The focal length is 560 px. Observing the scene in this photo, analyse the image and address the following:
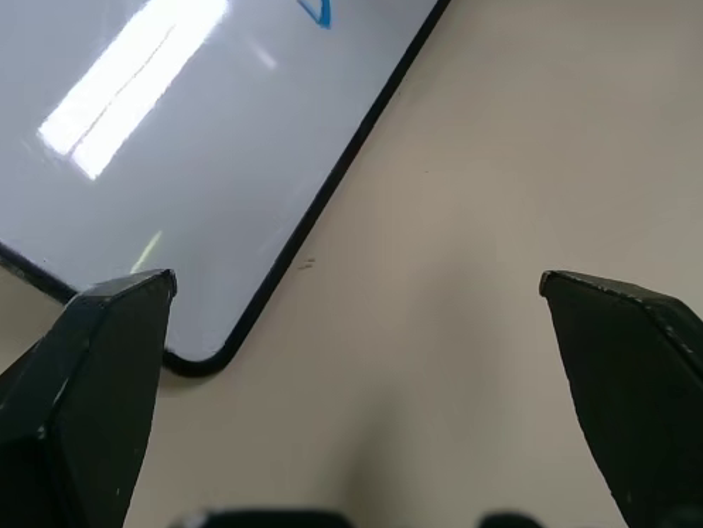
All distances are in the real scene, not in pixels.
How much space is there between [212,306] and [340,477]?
0.057 metres

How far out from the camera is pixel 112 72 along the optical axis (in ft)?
0.461

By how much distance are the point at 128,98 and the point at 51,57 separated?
2.1cm

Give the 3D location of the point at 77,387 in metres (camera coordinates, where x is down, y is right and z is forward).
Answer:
(0.014, -0.031, 0.062)

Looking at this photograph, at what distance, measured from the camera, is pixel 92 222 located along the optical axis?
5.33 inches

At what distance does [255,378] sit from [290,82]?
0.288 feet

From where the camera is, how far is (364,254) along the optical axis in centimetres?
17.4

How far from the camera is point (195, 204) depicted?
5.85 inches

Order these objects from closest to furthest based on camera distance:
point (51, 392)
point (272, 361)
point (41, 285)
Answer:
point (51, 392)
point (41, 285)
point (272, 361)

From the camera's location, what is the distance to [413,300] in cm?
17.5

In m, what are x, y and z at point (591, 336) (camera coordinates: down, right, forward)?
(0.011, 0.038, 0.091)

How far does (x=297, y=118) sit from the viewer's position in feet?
0.544

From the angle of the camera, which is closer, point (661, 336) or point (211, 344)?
point (661, 336)

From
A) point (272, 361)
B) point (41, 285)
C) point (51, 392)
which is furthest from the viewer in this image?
point (272, 361)

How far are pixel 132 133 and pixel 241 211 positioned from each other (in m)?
0.035

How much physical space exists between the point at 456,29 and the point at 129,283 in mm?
167

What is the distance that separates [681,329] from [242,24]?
0.453 ft

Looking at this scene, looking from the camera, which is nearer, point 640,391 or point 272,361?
point 640,391

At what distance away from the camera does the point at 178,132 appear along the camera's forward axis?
0.486ft

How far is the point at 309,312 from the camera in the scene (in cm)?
16.5

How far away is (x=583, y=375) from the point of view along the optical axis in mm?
94

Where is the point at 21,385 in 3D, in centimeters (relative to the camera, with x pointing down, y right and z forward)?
(1.4, -3.7, 6.0)
